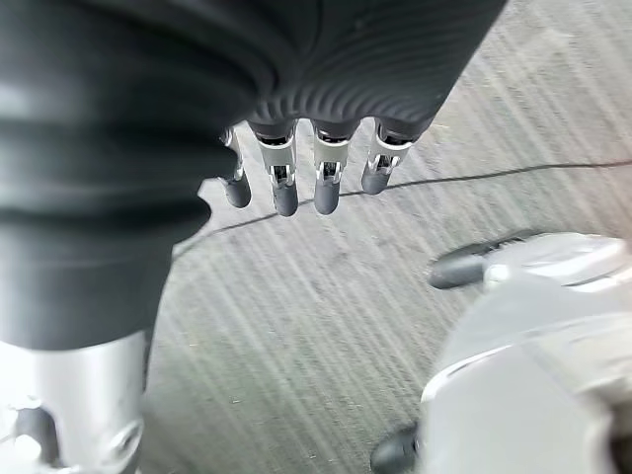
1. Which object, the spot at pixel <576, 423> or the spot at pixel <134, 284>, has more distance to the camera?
the spot at pixel <576, 423>
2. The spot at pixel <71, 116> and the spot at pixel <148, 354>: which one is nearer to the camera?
the spot at pixel <71, 116>
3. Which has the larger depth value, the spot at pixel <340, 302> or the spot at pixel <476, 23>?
the spot at pixel <340, 302>
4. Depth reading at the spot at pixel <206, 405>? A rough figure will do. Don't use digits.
eighty centimetres
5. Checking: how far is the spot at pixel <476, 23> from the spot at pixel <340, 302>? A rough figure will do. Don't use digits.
sixty-three centimetres
